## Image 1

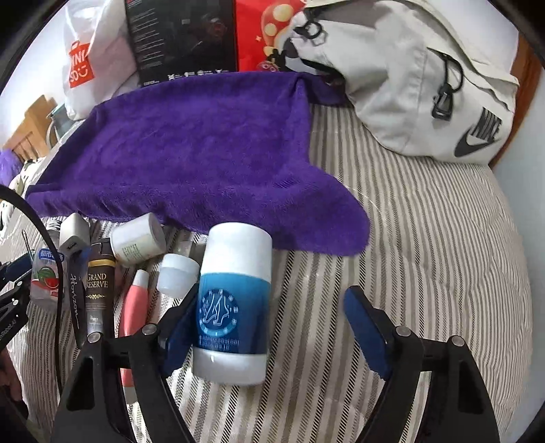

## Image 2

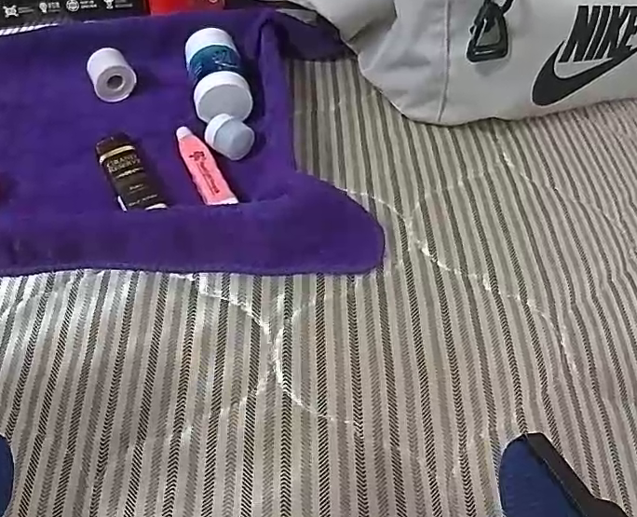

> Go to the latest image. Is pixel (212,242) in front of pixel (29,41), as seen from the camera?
Yes
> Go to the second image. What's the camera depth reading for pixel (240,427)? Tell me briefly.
Close to 24.3 centimetres.
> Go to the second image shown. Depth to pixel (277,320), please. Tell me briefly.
Depth: 28.0 centimetres.
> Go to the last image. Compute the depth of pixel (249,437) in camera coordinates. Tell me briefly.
Roughly 24.0 centimetres from the viewpoint.
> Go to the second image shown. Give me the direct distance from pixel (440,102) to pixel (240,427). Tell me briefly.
About 24.4 centimetres, straight-line.
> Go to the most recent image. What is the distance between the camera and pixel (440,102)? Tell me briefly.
Estimated at 36.5 centimetres.
